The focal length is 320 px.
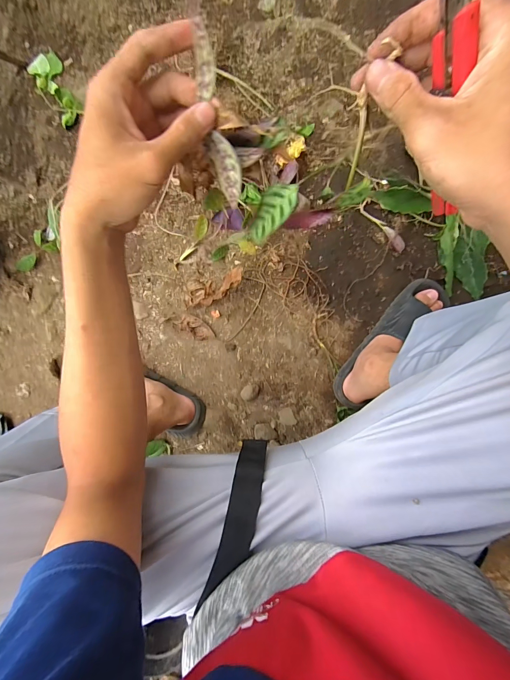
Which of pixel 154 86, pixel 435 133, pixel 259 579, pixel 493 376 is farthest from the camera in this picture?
pixel 259 579

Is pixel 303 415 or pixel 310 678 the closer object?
pixel 310 678

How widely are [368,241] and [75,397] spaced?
577mm

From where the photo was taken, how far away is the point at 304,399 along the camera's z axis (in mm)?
663

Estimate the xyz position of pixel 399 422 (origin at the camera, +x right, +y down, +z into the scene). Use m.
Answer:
(0.146, 0.084, 0.322)

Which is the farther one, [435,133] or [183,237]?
[183,237]

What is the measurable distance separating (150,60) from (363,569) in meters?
0.41

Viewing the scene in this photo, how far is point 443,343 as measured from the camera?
41.7 centimetres

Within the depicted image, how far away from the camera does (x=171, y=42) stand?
219mm

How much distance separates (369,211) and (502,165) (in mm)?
501

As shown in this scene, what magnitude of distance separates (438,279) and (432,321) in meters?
0.16

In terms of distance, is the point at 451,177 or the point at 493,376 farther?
the point at 493,376

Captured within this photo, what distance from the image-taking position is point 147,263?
2.189 ft

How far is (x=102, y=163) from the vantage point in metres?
0.21

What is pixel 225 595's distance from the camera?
1.035ft

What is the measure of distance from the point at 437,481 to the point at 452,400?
76mm

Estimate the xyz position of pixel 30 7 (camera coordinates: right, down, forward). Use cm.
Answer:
(-48.2, -71.3, 68.3)

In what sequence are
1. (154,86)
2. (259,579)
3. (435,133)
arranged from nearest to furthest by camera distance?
1. (435,133)
2. (154,86)
3. (259,579)

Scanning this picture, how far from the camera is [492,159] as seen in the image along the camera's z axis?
165 millimetres

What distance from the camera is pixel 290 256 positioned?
640 millimetres

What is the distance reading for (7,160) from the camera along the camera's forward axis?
0.70 meters

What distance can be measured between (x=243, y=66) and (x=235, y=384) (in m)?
0.65

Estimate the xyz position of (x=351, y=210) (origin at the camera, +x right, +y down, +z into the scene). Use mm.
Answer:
(190, -255, 625)
